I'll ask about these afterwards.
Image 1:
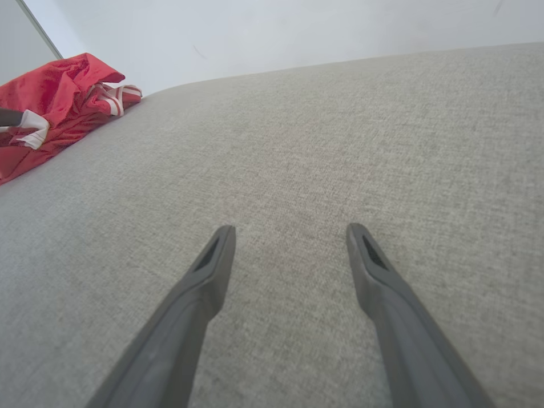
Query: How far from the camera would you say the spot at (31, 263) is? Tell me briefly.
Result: I'd estimate 21.5 centimeters.
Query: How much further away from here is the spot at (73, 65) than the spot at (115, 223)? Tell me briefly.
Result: Roughly 21.0 centimeters farther from the camera.
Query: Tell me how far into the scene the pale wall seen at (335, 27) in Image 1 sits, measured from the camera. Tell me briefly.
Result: About 48.4 centimeters from the camera.
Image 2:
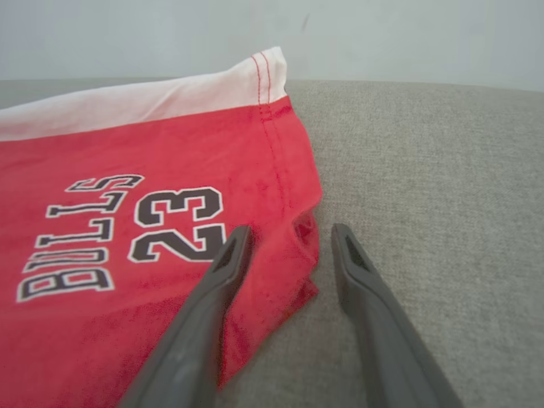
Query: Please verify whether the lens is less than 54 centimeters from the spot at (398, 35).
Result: yes
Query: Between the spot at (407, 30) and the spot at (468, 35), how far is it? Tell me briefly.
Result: ~7.1 centimeters
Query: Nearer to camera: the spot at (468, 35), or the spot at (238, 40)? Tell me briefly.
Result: Looks like the spot at (468, 35).
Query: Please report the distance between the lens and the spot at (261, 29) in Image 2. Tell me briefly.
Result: Its depth is about 39.7 centimeters.
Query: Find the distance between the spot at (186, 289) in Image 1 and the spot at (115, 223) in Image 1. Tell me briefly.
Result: That's roughly 16.2 centimeters.
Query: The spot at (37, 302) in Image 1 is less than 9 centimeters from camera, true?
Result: no
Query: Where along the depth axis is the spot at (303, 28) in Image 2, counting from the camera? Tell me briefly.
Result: Depth: 37.7 centimeters.
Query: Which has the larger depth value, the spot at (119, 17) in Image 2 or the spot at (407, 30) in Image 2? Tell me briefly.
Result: The spot at (119, 17) in Image 2, by depth.
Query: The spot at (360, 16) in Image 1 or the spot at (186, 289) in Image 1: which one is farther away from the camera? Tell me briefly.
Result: That would be the spot at (360, 16) in Image 1.
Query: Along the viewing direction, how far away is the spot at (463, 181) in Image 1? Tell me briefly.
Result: I'd say 12.3 centimeters.
